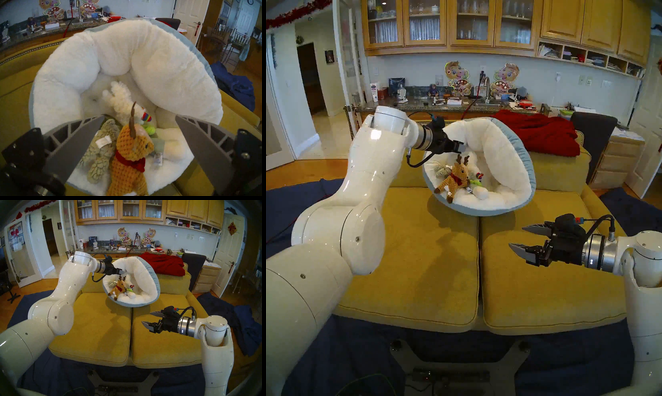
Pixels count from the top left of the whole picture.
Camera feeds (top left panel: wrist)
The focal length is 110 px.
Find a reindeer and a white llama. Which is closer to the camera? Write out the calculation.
Reindeer: at (129, 153), depth ≈ 17.9 cm
White llama: at (122, 98), depth ≈ 31.6 cm
Comparison: 17.9 < 31.6
Closer: reindeer
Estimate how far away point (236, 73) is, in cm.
258.2
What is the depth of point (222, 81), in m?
2.00
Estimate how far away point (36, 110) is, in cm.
16.9
